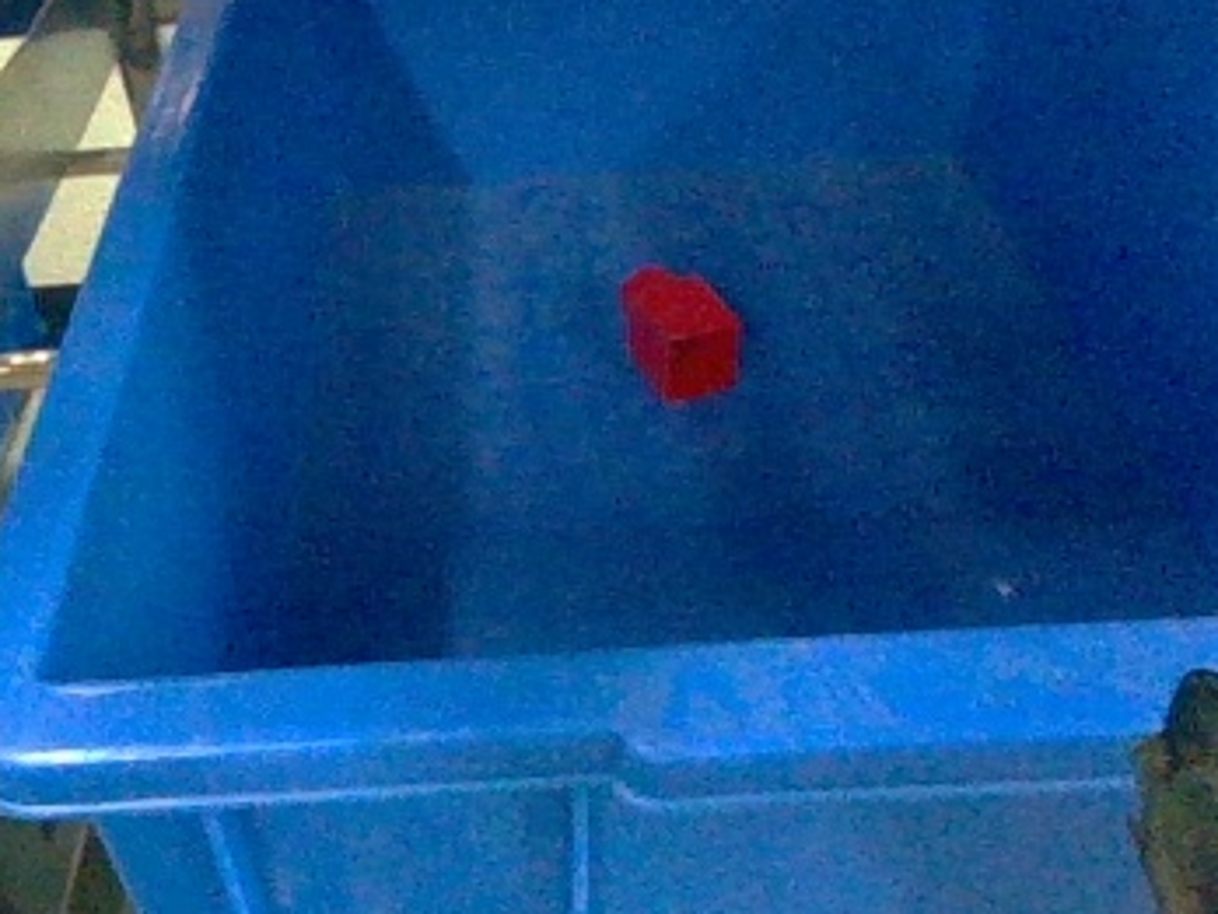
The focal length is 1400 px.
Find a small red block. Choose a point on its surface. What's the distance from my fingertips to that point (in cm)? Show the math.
Where the fingertips would meet: at (570, 697), depth: about 10.1 cm
Small red block: at (680, 327), depth: about 55.2 cm
Ahead = object depth - fingertip depth = 55.2 - 10.1 = 45.1 cm
Right of the fingertips: about 8.4 cm
Down from the fingertips: about -4.5 cm
Straight-line distance = sqrt(ahead^2 + right^2 + down^2) = sqrt(45.1^2 + 8.4^2 + (-4.5)^2) = 46.1 cm
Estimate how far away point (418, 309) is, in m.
0.62
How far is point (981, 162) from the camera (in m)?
0.66
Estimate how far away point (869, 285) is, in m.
0.61
